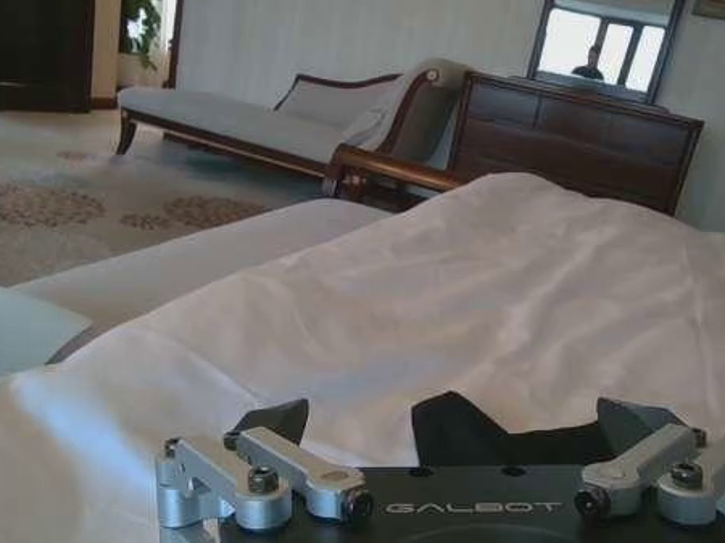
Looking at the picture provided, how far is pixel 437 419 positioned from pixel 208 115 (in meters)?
3.325

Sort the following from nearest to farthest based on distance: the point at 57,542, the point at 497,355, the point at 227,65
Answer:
1. the point at 57,542
2. the point at 497,355
3. the point at 227,65

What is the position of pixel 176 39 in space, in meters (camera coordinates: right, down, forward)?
(-1.224, -1.541, 4.321)

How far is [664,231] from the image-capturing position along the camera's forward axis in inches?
50.79

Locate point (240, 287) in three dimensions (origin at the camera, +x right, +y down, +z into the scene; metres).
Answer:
(-0.105, 0.014, 0.573)

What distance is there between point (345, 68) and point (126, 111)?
128.1cm

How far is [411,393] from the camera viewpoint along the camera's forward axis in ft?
1.634

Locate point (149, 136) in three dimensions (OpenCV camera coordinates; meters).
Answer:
(-1.403, -0.898, 4.344)

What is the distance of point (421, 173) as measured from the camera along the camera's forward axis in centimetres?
183.8

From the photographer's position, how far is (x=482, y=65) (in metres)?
3.554

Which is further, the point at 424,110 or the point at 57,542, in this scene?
the point at 424,110

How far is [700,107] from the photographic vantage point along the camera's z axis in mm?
3152

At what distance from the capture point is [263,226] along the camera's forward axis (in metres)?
1.473

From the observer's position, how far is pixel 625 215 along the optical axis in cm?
137.6

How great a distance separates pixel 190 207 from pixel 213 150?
42.22 inches

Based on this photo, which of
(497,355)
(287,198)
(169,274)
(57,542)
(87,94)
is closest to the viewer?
(57,542)

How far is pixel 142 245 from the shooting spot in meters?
2.454

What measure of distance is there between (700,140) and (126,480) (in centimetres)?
350.6

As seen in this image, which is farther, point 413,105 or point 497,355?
point 413,105

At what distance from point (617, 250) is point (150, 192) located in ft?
8.387

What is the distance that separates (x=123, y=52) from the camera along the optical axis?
5286 millimetres

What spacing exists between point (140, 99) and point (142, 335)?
351.2cm

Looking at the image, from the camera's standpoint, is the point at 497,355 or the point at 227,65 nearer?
the point at 497,355
